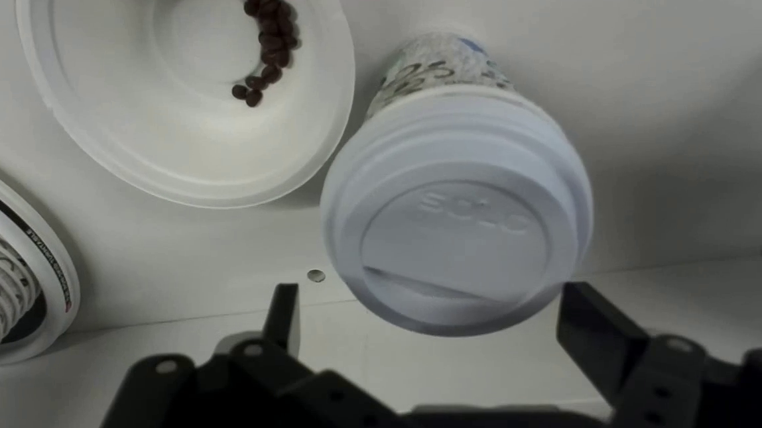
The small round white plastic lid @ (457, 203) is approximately 82 mm in width.
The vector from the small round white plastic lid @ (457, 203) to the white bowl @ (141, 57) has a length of 212 mm.
